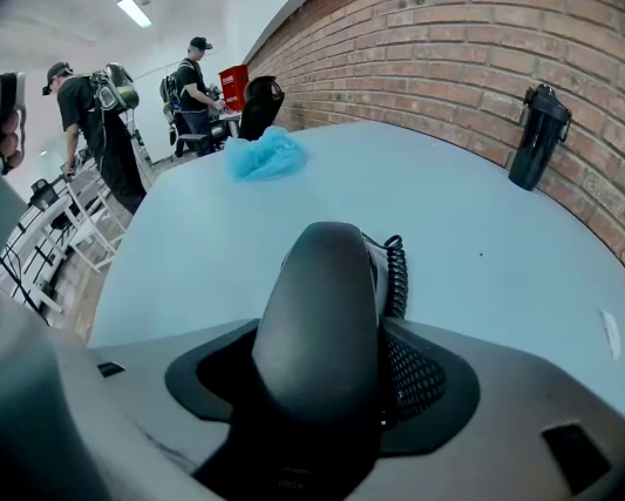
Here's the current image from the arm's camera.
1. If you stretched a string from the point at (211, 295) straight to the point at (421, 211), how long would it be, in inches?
about 9.5 in
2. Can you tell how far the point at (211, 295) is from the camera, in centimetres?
about 14.6 cm
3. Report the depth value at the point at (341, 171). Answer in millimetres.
about 277 mm
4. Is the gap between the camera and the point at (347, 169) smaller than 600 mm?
yep
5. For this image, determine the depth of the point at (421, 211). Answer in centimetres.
about 19.1 cm
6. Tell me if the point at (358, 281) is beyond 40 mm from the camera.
yep
